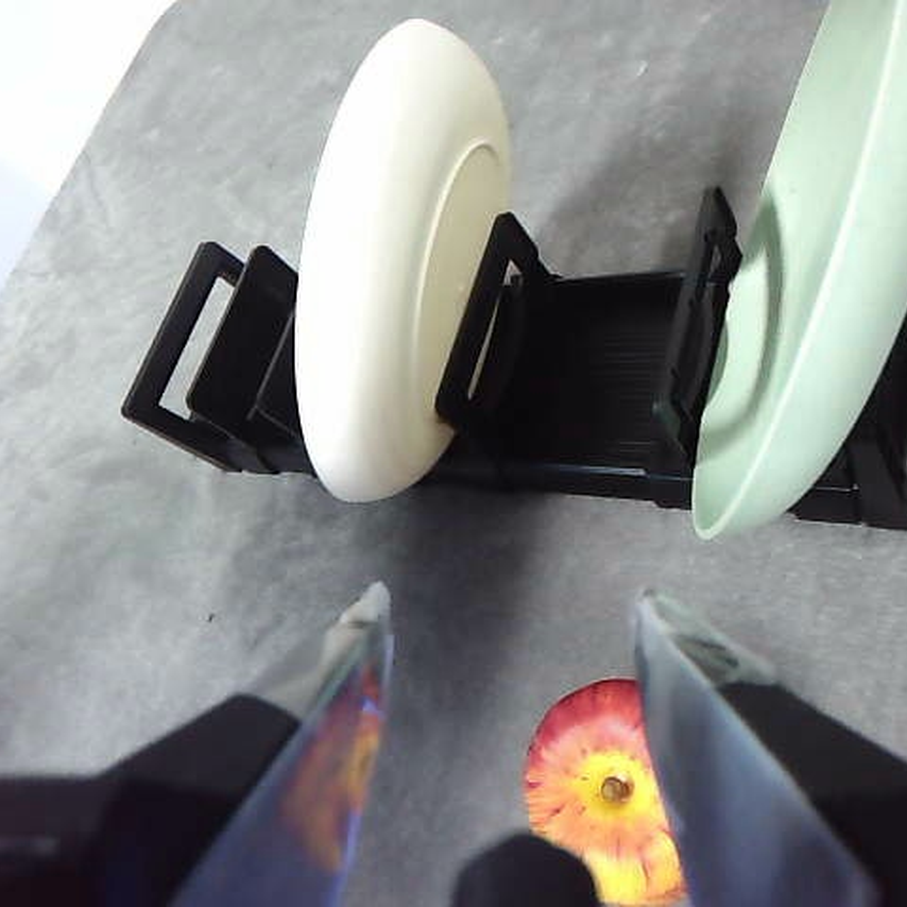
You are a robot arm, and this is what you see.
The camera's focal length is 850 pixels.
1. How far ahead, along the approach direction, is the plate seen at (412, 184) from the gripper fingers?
18.5 cm
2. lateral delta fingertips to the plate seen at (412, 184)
left: 3.3 cm
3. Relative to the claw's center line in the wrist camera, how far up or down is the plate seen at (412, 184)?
up: 5.2 cm
